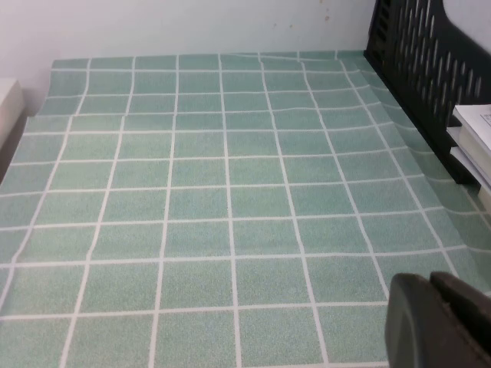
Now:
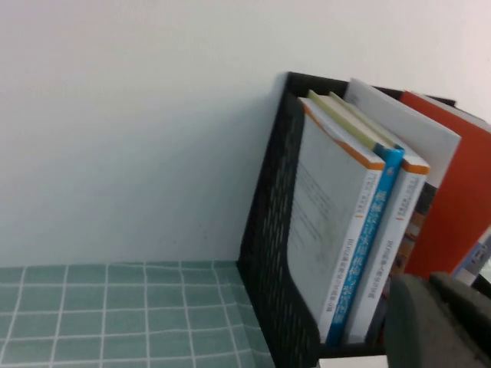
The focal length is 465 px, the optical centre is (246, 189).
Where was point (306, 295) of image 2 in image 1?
[476, 28]
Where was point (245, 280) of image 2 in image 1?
[377, 65]
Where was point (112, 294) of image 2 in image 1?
[228, 80]
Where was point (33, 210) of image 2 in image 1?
out of view
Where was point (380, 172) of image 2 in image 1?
out of view
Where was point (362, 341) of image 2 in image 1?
out of view
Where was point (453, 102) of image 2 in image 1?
out of view
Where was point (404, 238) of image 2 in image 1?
out of view
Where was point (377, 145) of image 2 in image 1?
out of view
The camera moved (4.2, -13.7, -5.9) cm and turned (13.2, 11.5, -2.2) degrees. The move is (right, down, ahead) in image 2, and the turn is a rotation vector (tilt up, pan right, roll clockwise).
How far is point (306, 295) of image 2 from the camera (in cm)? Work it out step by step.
Same point in image 1: (476, 28)
Lens distortion: small
Corrected for the turn = (476, 28) rotated by (-13.2, -11.5, 2.2) degrees = (364, 154)
Parallax in y = 154 - 295 = -141 px
Pixels from centre = 154 - 189 = -35 px
Depth = (focal length * move down - pixels from centre * move ahead) / parallax = (465 * (-13.7) - (-35) * (-5.9)) / (-141) = (-6370.5 - 206.5) / (-141) = -6577 / (-141) = 46.6 cm
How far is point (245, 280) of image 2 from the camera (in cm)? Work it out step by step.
Same point in image 1: (377, 65)
Lens distortion: small
Corrected for the turn = (377, 65) rotated by (-13.2, -11.5, 2.2) degrees = (280, 181)
Parallax in y = 181 - 280 = -99 px
Pixels from centre = 181 - 189 = -8 px
Depth = (focal length * move down - pixels from centre * move ahead) / parallax = (465 * (-13.7) - (-8) * (-5.9)) / (-99) = (-6370.5 - 47.2) / (-99) = -6417.7 / (-99) = 64.8 cm
